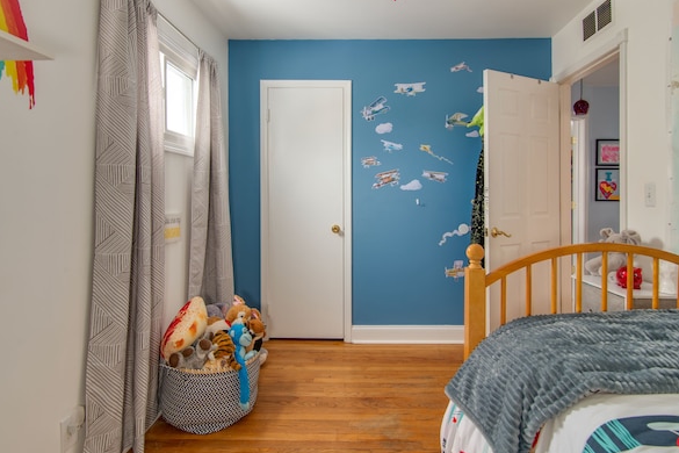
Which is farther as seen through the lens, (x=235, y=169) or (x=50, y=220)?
(x=235, y=169)

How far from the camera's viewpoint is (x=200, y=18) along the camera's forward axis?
2750 millimetres

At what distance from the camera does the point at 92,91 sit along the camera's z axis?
1.65 m

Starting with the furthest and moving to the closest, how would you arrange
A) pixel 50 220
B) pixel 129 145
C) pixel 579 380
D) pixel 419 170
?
pixel 419 170
pixel 129 145
pixel 50 220
pixel 579 380

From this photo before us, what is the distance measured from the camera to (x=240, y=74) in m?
3.31

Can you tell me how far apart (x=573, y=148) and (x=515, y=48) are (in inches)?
56.1

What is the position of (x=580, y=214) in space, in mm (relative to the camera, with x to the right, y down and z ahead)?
(2294, -115, 4056)

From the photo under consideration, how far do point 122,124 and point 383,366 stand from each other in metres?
2.13

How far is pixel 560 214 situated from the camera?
303 centimetres

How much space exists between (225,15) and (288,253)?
5.76 ft

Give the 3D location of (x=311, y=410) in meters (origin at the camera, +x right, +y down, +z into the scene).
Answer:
(-0.15, 0.98, 2.24)

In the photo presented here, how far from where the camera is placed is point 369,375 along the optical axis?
8.85 feet

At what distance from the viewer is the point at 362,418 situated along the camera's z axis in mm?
2151

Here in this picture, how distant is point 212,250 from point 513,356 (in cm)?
208

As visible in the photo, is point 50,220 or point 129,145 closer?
point 50,220

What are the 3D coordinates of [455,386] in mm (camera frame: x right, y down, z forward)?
(386, 532, 1413)

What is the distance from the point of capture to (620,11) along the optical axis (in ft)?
7.85

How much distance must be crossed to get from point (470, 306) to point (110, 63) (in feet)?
5.51

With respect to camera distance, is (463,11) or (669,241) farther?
(463,11)

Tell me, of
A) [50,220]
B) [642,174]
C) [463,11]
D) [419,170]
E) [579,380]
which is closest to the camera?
[579,380]

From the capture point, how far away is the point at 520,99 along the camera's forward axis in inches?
113

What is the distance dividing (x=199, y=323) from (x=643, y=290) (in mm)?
2144

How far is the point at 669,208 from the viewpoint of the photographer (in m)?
2.04
